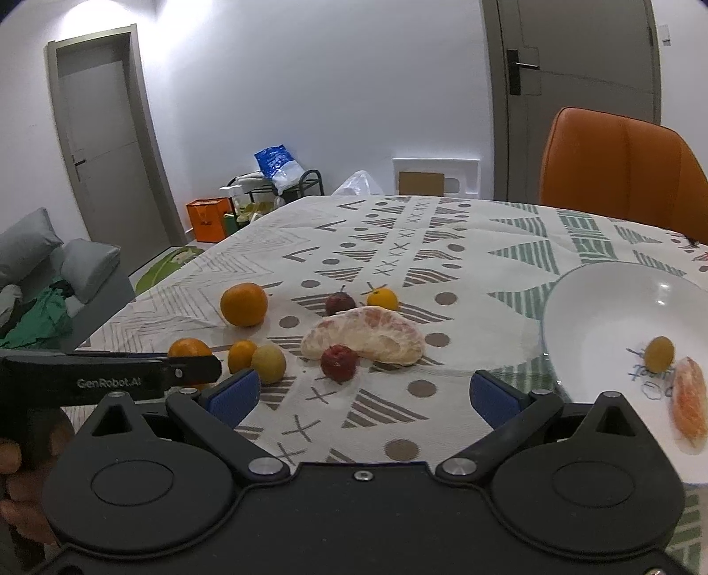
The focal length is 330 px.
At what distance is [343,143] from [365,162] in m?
0.17

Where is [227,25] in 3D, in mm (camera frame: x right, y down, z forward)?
(-915, -1796, 1529)

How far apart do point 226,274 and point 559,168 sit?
0.62 metres

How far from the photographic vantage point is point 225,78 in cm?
178.3

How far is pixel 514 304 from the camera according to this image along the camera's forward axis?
25.8 cm

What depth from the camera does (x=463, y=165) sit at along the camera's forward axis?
155.4 centimetres

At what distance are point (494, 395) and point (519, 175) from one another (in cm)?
167.5

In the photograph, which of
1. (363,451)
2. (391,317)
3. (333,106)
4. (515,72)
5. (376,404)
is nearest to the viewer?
(363,451)

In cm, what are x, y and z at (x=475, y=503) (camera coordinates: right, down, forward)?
(1.9, 3.6, 4.6)

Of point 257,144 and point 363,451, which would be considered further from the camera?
point 257,144

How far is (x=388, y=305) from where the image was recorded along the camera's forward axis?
0.27m

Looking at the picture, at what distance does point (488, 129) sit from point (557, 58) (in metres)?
0.55

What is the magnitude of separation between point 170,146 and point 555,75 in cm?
276.9

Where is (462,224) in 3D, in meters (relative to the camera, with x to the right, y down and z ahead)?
(0.124, -0.085, 0.397)

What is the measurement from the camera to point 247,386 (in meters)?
0.12

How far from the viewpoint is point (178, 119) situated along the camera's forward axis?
83.73 inches

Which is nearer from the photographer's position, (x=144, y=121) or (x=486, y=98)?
(x=486, y=98)

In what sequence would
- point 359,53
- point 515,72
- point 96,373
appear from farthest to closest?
point 359,53, point 515,72, point 96,373

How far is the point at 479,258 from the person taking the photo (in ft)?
1.07

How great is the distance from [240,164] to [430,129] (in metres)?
1.38

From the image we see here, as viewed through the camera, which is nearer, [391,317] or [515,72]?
[391,317]

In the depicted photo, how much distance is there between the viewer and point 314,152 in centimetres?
188.4

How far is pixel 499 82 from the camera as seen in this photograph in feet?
4.10
